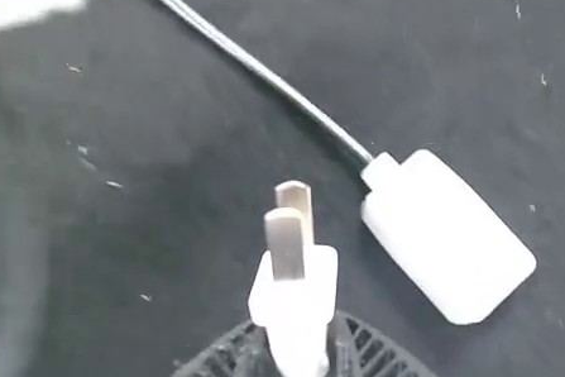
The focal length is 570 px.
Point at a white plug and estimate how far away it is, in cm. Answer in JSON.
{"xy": [293, 294], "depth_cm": 10.9}
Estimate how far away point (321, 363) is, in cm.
11.7
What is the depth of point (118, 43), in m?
0.184
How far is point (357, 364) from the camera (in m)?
0.110
